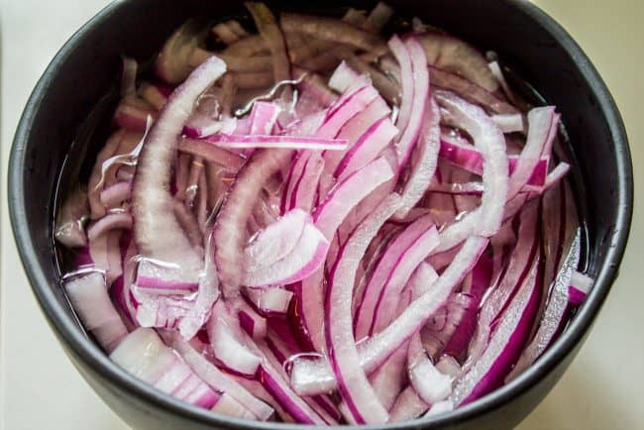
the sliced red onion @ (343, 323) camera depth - 0.30 m.
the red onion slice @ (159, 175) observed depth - 0.32 m.
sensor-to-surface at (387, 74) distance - 0.35 m.
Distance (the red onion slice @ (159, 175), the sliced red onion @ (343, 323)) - 0.06 m.
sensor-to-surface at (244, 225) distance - 0.31 m.
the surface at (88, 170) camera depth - 0.33 m.
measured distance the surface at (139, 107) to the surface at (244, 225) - 0.05 m.
